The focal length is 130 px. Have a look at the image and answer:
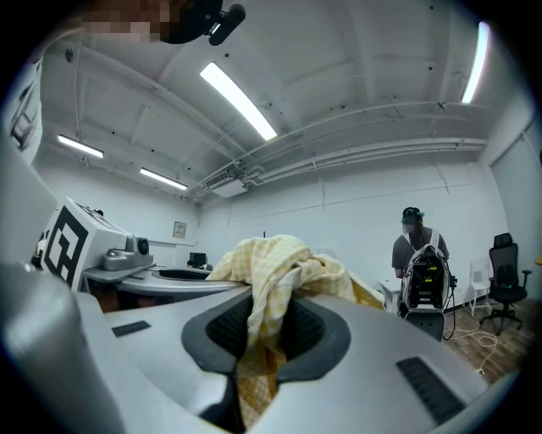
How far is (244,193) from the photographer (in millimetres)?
3475

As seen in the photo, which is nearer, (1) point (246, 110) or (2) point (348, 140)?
(1) point (246, 110)

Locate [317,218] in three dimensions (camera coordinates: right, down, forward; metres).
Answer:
(0.847, -0.016, 2.305)

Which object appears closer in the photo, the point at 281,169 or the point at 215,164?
the point at 281,169

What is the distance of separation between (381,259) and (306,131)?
2.656 metres

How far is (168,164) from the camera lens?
2.616 metres

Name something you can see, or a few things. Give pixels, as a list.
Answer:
- backpack [426,280]

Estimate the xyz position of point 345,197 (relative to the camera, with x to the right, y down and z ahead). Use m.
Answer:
(1.349, -0.401, 2.117)

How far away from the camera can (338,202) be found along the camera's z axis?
7.121 ft

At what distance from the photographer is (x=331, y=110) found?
1.870 metres

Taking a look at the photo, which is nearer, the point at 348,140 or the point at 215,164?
the point at 348,140

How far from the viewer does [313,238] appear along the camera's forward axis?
2248 millimetres

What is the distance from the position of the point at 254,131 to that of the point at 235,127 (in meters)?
0.405

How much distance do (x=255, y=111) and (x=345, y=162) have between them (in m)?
1.602

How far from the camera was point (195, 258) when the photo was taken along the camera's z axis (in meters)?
3.294

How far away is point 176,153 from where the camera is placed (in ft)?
7.874

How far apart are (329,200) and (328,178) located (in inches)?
18.93

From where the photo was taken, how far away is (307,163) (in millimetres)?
2002
